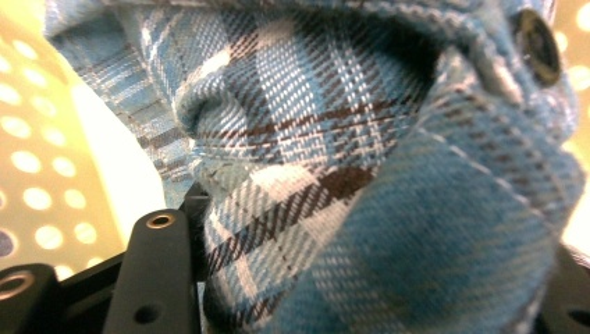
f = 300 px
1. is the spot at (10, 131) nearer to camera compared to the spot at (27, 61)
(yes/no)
Yes
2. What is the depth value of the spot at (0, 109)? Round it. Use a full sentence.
The depth at the spot at (0, 109) is 4 in.
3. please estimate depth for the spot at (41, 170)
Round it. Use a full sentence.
From the lens, the spot at (41, 170) is about 4 in away.
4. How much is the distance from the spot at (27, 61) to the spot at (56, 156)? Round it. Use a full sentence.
Between the spot at (27, 61) and the spot at (56, 156), the distance is 2 in.
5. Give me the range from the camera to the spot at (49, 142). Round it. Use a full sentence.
From the viewpoint of this photo, the spot at (49, 142) is 5 in away.
